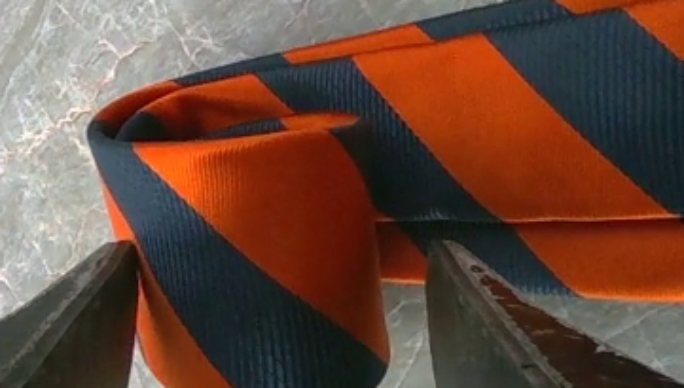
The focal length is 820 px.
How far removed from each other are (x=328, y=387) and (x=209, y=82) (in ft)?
0.23

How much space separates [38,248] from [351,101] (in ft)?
0.46

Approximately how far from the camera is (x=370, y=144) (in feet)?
0.52

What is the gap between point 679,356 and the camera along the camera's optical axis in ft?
0.49

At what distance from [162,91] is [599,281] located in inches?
3.75

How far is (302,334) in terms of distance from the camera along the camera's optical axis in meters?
0.14

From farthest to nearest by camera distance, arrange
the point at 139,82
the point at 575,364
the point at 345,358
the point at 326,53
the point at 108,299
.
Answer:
the point at 139,82
the point at 326,53
the point at 345,358
the point at 108,299
the point at 575,364

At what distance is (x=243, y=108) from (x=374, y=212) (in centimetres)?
3.4

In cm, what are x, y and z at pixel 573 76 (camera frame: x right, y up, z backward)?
(3.8, 1.9, -13.7)

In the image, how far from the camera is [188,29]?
0.20 metres

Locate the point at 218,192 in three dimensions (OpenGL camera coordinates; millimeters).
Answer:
(-21, 0, -136)

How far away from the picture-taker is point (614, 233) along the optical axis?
14.1 centimetres

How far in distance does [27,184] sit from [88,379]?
157 mm

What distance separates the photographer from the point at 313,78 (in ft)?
0.54

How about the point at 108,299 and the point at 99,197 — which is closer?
the point at 108,299

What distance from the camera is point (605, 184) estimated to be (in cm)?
13.7

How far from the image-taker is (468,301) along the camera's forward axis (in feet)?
0.38

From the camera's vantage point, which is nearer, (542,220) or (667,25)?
(667,25)

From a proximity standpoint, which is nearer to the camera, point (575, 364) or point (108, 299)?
point (575, 364)

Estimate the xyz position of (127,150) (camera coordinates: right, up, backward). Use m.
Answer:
(-0.038, 0.008, -0.141)

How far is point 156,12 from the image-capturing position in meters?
0.20

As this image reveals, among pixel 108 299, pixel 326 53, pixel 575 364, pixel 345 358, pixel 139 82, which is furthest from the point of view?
pixel 139 82
